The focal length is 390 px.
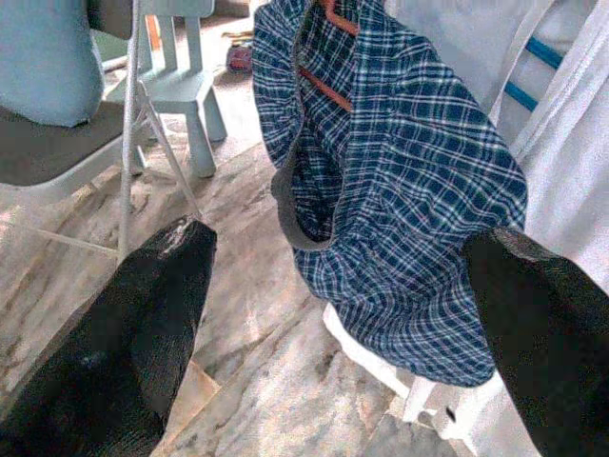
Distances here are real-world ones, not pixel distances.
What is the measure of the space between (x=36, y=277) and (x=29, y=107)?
454 mm

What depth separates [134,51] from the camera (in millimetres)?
771

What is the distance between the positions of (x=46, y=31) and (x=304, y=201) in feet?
2.144

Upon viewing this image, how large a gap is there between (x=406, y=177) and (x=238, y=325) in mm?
733

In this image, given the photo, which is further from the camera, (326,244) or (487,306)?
(326,244)

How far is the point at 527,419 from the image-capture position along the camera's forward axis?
76 mm

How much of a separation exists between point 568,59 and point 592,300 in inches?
11.72

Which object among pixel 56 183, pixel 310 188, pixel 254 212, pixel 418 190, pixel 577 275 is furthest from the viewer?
pixel 254 212

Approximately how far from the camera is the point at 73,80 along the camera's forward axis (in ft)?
2.530

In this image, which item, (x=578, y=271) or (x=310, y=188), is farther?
(x=310, y=188)

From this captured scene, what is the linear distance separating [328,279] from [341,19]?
24.8 centimetres

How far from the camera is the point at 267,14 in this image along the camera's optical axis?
41.6cm

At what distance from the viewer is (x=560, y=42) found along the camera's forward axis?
0.303 m

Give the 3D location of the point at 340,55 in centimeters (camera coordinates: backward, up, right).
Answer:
(-35.3, 15.4, 3.3)

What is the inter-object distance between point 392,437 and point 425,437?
0.068 m

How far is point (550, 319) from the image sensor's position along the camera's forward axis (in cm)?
6.9

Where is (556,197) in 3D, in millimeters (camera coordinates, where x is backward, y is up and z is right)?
(-331, 23, 217)

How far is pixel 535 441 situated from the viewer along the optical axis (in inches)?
2.89

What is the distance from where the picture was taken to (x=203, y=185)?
1.312 m

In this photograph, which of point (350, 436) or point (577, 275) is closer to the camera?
point (577, 275)

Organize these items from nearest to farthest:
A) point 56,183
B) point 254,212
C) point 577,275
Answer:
point 577,275 < point 56,183 < point 254,212

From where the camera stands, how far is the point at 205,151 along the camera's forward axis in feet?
4.197

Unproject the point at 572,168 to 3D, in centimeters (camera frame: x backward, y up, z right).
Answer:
(-31.4, 4.5, 21.8)
